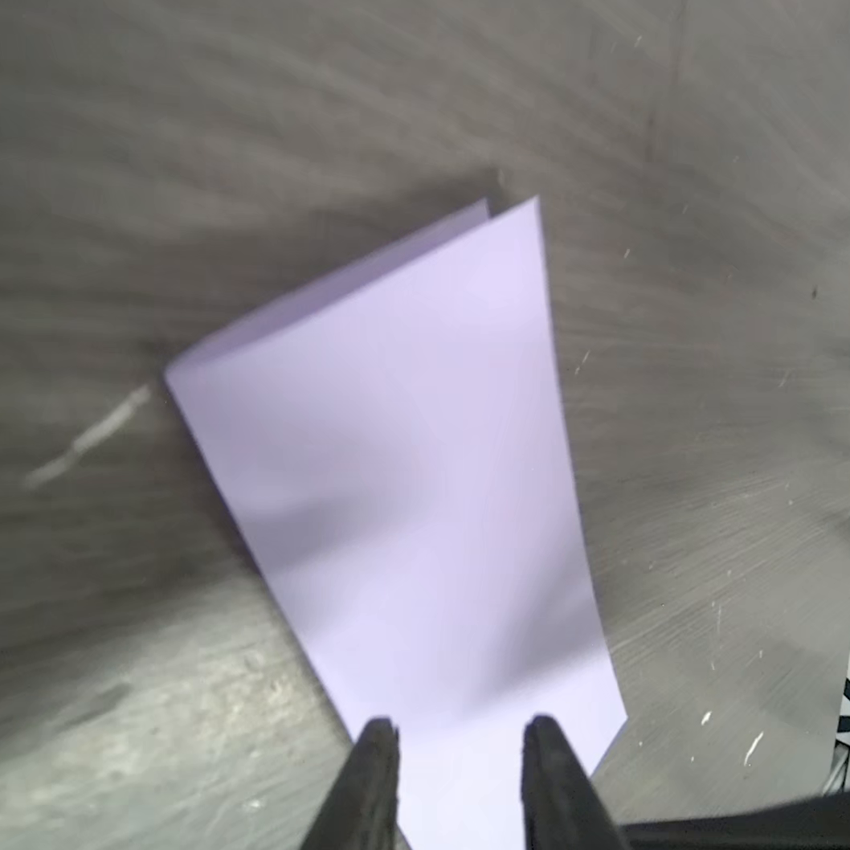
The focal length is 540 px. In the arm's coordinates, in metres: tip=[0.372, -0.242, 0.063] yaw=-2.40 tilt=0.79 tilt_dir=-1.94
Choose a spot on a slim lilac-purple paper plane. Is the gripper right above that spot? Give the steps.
Slim lilac-purple paper plane: at (369, 409)
Where the gripper would land: (312, 648)
Gap right in the picture ~ 0.016 m
Gap up in the picture ~ 0.053 m
Picture right, in the arm's axes = (cos(yaw), sin(yaw)) = (cos(-2.40), sin(-2.40)) = (-0.737, -0.675)
Picture up, in the arm's axes = (-sin(yaw), cos(yaw)) = (0.675, -0.737)
Move = gap right * picture right + gap up * picture up = 0.016 * (-0.737, -0.675) + 0.053 * (0.675, -0.737) = (0.024, -0.050) m
Target = tip + move = (0.372, -0.242) + (0.024, -0.050) = (0.396, -0.292) m
Distance to move = sqrt(0.024**2 + (-0.050)**2) = 0.055 m
Lined up (within 0.02 m)? 0.055 >= 0.02, so no
